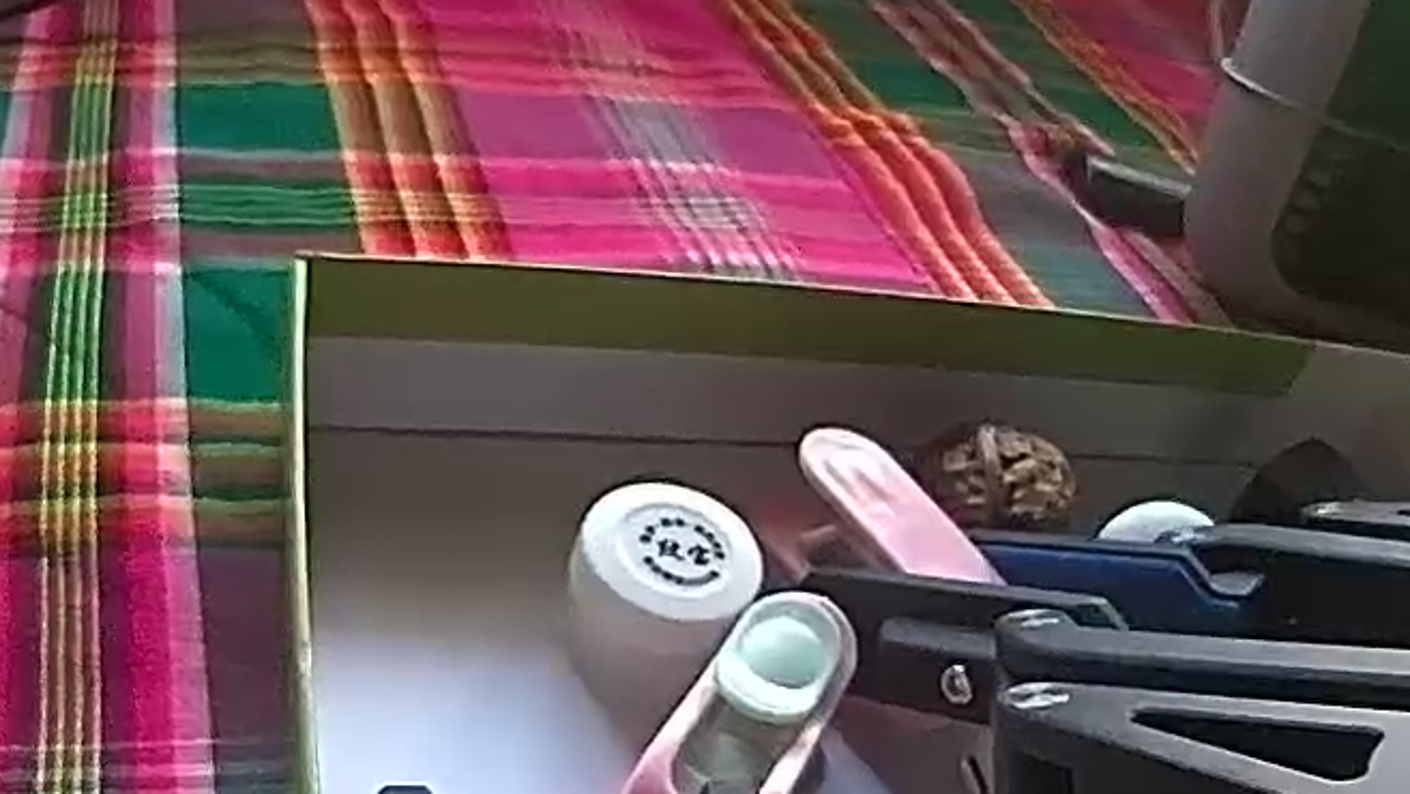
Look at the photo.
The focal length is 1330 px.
[request] Does the small white roll at (664, 582) surpass 40 millimetres in width? True or false?
[reply] False.
